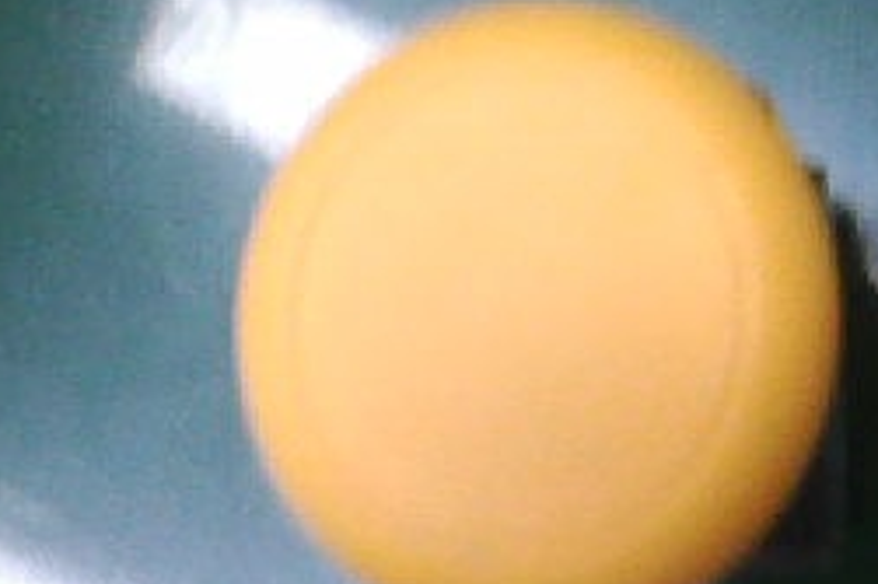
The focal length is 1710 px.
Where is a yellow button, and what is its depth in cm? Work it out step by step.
Location: (543, 305)
Endpoints: (239, 318), (837, 318)
Size in the image = 837 - 239 = 598 px
True size: about 4.2 cm
Distance from the camera = focal length * true size / size in the image = 1710 * 4.2 / 598 = 12.0 cm
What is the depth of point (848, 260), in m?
0.17
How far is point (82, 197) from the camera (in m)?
0.19
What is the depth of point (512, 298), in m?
0.11
